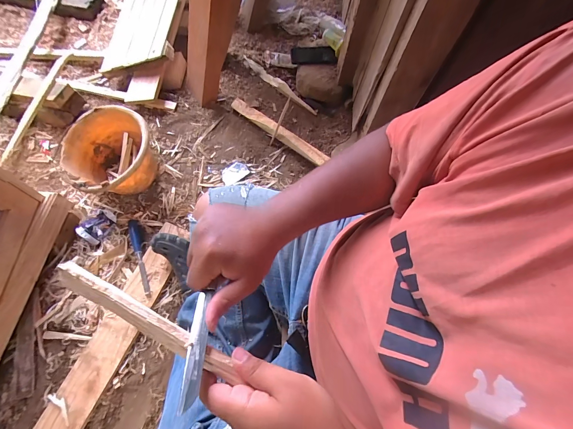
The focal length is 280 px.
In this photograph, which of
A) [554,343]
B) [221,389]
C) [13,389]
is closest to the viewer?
[554,343]

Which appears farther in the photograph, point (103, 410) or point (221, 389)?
point (103, 410)

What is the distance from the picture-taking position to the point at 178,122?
98.8cm

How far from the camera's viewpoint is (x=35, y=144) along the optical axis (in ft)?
3.12

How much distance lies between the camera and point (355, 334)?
32.8cm

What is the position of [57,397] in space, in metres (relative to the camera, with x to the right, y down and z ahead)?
(-0.506, 0.406, 0.626)

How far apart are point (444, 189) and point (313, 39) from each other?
1.09m

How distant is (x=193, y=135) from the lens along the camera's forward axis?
3.188 ft

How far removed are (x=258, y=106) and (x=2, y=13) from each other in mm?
1198

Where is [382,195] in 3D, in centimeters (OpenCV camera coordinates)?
(13.4, -2.7, 39.7)

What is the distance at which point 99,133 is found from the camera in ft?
2.81

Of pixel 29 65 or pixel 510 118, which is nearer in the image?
pixel 510 118

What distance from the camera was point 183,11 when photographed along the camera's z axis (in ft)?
3.68

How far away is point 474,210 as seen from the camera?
0.769 ft

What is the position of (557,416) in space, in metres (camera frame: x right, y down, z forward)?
(0.161, 0.120, 0.168)

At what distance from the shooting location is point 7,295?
65.3cm

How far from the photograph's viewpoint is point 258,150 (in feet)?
3.11

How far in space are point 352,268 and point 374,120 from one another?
0.52m

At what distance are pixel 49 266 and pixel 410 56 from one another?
3.347ft

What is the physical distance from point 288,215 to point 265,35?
3.584 feet

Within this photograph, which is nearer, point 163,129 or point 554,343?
point 554,343

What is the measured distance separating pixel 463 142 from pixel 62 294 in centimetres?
92.9

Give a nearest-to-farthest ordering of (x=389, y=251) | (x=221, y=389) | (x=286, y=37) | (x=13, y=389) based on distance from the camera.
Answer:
(x=221, y=389) < (x=389, y=251) < (x=13, y=389) < (x=286, y=37)
